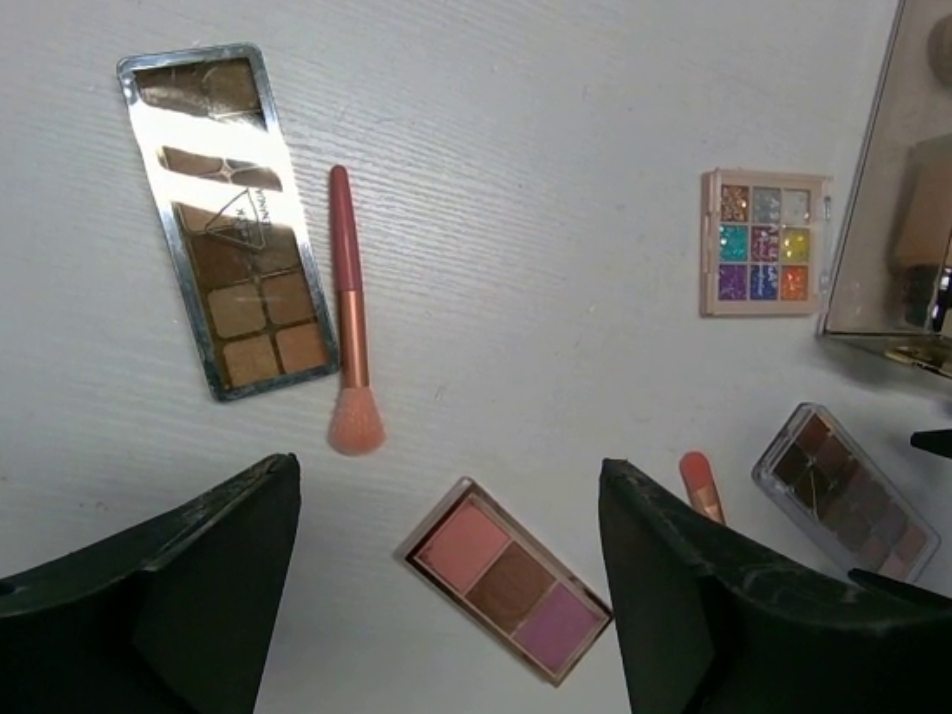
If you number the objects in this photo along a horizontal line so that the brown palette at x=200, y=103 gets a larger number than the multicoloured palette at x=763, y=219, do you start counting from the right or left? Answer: Right.
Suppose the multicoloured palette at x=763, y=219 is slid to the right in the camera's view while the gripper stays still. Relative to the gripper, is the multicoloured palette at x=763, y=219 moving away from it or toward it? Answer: Away from it.
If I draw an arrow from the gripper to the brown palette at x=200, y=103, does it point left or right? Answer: Left.
